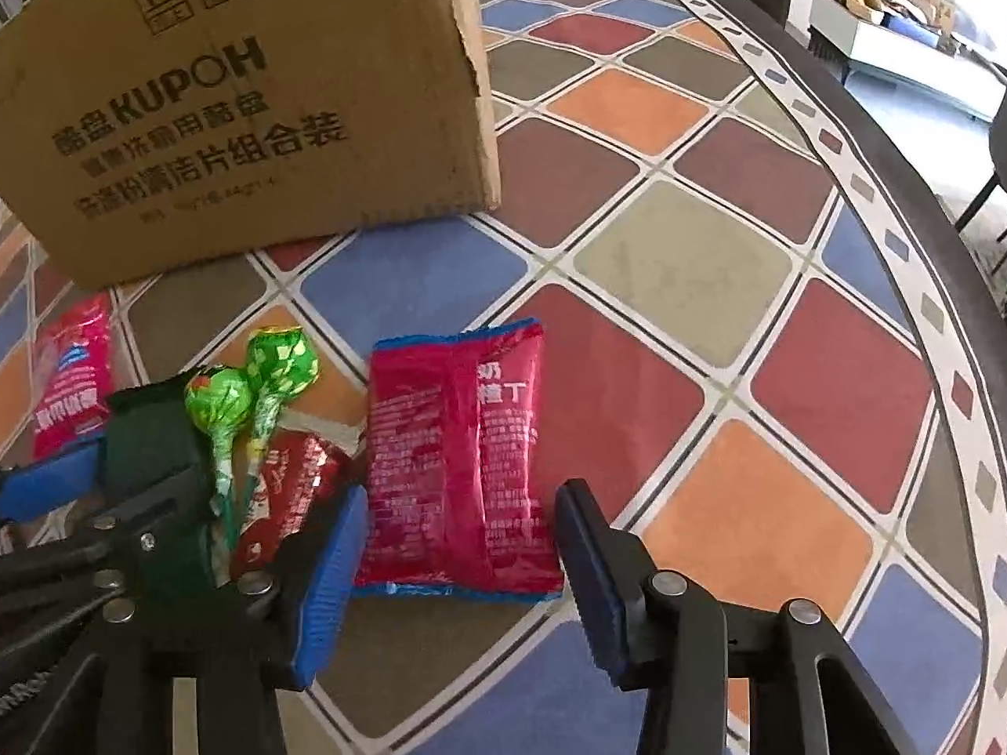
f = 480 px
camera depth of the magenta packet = 12.0 cm.
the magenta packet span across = 4.3 cm.
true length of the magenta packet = 6.5 cm.
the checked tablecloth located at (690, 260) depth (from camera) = 15.8 cm.
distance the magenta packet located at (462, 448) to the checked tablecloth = 10.8 cm.
